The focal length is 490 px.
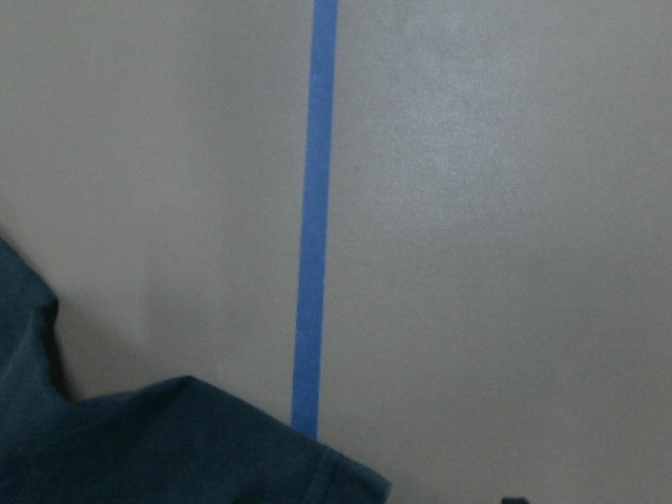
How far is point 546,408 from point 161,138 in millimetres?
182

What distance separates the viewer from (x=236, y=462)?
174 millimetres

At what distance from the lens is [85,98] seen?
20.9cm

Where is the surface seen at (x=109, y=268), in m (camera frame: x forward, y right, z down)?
(0.194, -0.091, 0.007)

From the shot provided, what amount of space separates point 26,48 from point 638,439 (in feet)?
0.958

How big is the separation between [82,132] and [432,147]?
5.77 inches

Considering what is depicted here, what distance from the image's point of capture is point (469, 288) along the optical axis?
0.181 m

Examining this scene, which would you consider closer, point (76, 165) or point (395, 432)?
point (395, 432)

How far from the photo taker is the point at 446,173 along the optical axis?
0.622 feet

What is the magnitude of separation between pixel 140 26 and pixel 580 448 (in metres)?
0.243

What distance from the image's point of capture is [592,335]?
0.572 feet

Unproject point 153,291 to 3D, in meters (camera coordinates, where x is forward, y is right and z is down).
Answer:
(0.191, -0.072, 0.016)

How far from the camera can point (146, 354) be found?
0.613 feet

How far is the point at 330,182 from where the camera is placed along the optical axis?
193 mm

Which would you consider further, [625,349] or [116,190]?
[116,190]

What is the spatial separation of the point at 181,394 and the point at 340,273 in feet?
0.244

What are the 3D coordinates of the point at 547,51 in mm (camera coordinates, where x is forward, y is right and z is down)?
(195, 85, -80)

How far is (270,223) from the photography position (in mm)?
192

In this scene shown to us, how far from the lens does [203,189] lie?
19.7cm

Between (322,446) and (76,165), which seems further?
(76,165)

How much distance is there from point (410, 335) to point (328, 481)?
5.9cm
